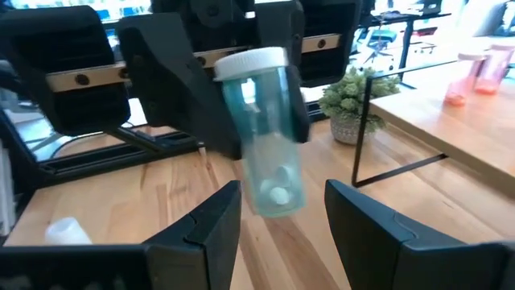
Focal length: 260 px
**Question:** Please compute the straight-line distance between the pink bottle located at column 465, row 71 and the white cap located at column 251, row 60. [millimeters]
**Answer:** 312 millimeters

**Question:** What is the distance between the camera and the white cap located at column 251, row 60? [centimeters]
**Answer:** 9.2 centimeters

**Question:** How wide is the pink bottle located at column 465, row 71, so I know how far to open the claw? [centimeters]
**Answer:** 2.7 centimeters

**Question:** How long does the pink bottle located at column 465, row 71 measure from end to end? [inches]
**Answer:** 2.4 inches

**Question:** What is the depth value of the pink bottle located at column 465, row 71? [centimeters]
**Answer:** 29.1 centimeters

